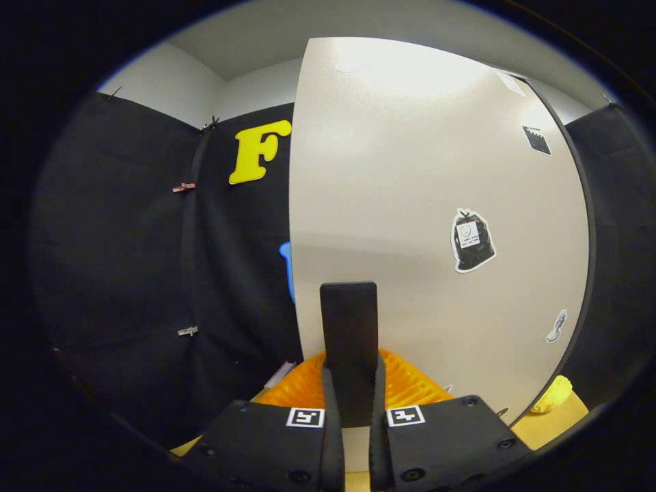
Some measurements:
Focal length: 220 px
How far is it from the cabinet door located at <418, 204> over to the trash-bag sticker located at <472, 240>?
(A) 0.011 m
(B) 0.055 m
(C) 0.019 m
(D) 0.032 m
B
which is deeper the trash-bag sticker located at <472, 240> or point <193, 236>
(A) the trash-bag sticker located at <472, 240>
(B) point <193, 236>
B
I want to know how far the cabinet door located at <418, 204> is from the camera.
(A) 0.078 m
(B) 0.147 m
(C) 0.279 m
B
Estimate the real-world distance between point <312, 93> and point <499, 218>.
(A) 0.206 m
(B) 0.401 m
A
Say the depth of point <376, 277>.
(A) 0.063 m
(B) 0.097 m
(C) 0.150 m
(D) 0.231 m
C
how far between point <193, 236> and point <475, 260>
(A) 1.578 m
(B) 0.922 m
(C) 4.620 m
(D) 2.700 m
B
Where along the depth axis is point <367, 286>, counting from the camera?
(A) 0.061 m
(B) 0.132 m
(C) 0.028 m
B
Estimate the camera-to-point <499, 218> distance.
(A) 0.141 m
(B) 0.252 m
A
